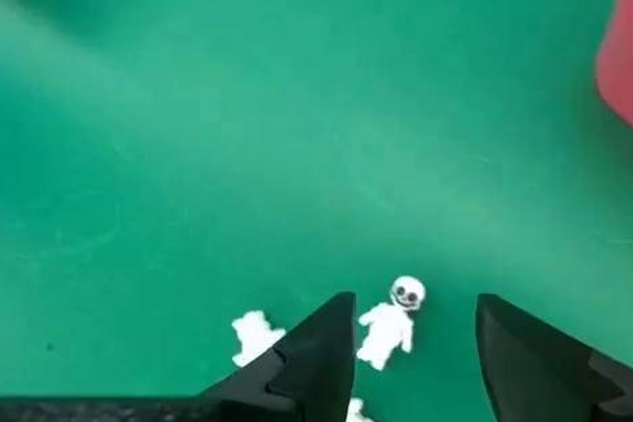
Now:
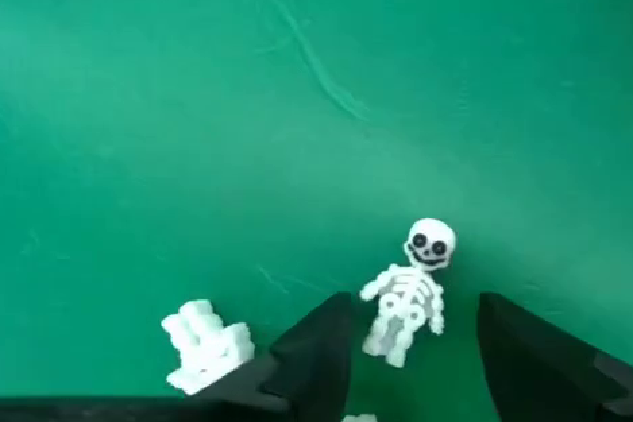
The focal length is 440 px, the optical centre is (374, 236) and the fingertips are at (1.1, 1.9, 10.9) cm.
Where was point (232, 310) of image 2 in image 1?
[279, 319]
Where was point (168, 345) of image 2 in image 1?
[234, 338]
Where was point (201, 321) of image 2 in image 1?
[258, 324]
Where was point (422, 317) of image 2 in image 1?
[398, 339]
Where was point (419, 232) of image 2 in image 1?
[400, 285]
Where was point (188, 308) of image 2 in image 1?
[249, 315]
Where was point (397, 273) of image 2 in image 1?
[384, 309]
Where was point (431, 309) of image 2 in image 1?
[404, 334]
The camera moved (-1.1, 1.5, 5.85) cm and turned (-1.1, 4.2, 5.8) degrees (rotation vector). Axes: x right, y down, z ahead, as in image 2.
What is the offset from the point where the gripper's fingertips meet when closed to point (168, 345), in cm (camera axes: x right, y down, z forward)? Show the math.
Same point in image 1: (234, 338)
Lens distortion: small
Corrected for the turn = (234, 338) rotated by (1.1, -4.2, -5.8) degrees = (209, 347)
Parallax in x = 209 − 168 = 41 px
Pixels from centre = 209 − 374 = -165 px
Depth = (focal length × move right − pixels from centre × move ahead) / parallax = (440 × (-1.1) − (-165) × 5.85) / 41 = (-484 − (-965.25)) / 41 = 481.25 / 41 = 11.7 cm
Right of the camera = (x − centre x) × depth / focal length = (168 − 374) × 11.7 / 440 = -5.5 cm
Down from the camera = (y − centre y) × depth / focal length = (345 − 236) × 11.7 / 440 = 2.9 cm
From the fingertips = (right, down, depth) − fingertips = (-5.5, 2.9, 11.7) − (1.1, 1.9, 10.9) = (-6.6, 1.0, 0.8) cm
Between the fingers? no
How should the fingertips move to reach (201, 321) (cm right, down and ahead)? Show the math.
Same point in image 1: (258, 324)
Lens distortion: small
Corrected for the turn = (258, 324) rotated by (1.1, -4.2, -5.8) degrees = (233, 330)
Parallax in x = 233 − 201 = 32 px
Pixels from centre = 233 − 374 = -141 px
Depth = (focal length × move right − pixels from centre × move ahead) / parallax = (440 × (-1.1) − (-141) × 5.85) / 32 = (-484 − (-824.85)) / 32 = 340.85 / 32 = 10.7 cm
Right of the camera = (x − centre x) × depth / focal length = (201 − 374) × 10.7 / 440 = -4.2 cm
Down from the camera = (y − centre y) × depth / focal length = (321 − 236) × 10.7 / 440 = 2.1 cm
From the fingertips = (right, down, depth) − fingertips = (-4.2, 2.1, 10.7) − (1.1, 1.9, 10.9) = (-5.3, 0.2, -0.2) cm
Between the fingers? no
